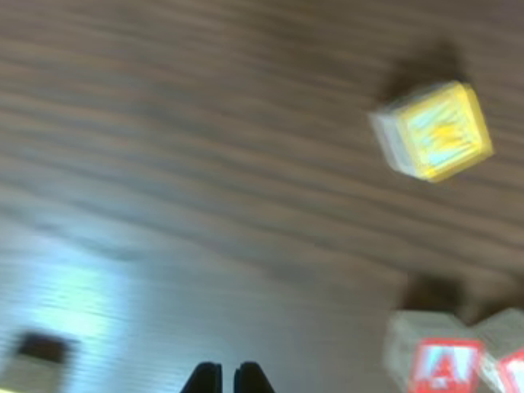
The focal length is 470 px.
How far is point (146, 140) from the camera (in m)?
0.213
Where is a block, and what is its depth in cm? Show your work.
Location: (433, 350)
Opposite edges: (384, 353), (479, 357)
Size in the image = √((479 − 384)² + (357 − 353)²) = 95 px
Real size ≈ 4.6 cm
Depth = focal length × real size ÷ size in the image = 470 × 4.6 ÷ 95 = 22.8 cm
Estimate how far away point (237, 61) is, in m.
0.207
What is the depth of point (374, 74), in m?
0.211
